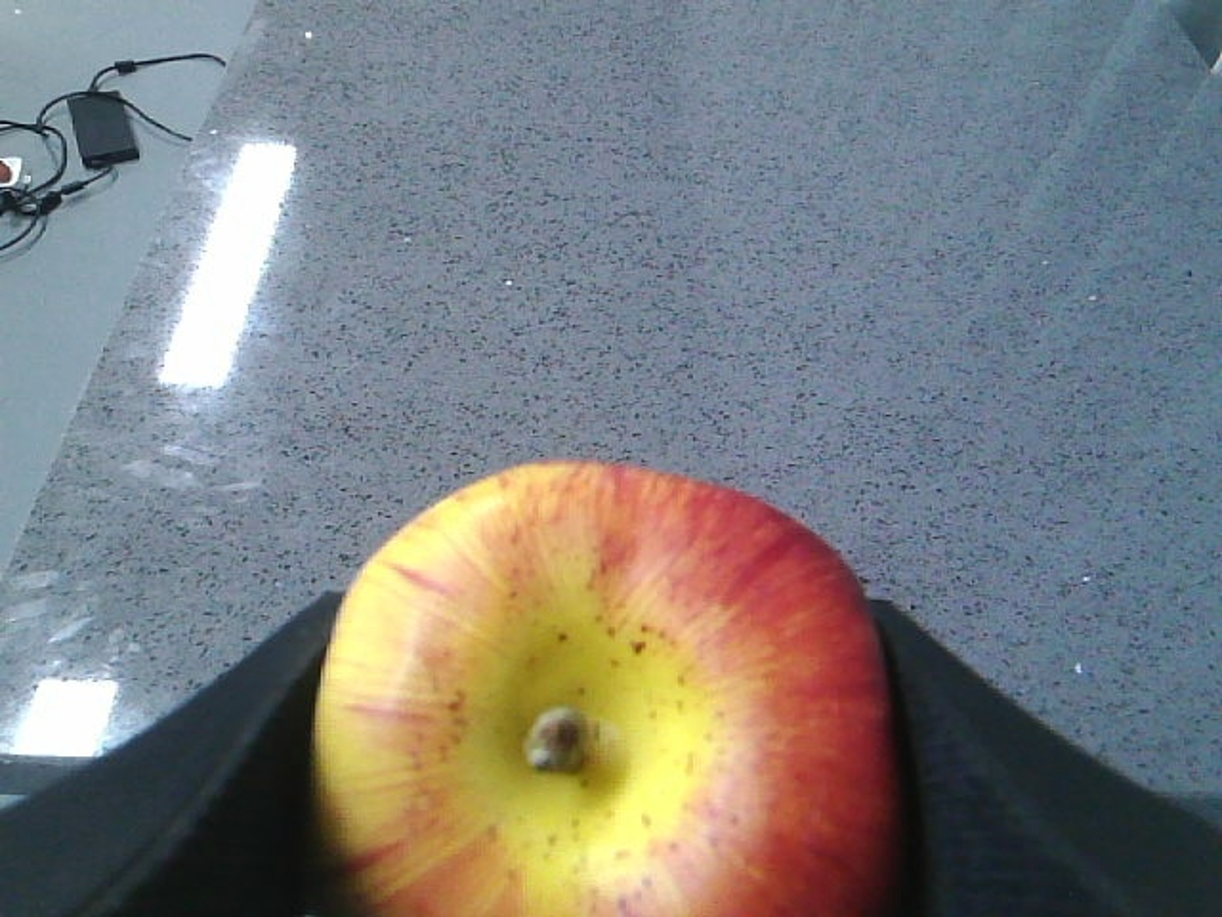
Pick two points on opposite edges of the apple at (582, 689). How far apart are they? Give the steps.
Actual size: about 5.7 cm
Opposite edges: (321, 689), (886, 689)
Size in the image = 886 - 321 = 565 px
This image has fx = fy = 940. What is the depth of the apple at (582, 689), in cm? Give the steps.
Depth = focal length * actual size / size in the image = 940 * 5.7 / 565 = 9.5 cm
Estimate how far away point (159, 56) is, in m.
2.06
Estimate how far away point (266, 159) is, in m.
0.53
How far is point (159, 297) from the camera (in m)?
0.46
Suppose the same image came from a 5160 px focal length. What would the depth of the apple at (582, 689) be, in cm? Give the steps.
Depth = focal length * actual size / size in the image = 5160 * 5.7 / 565 = 52.1 cm
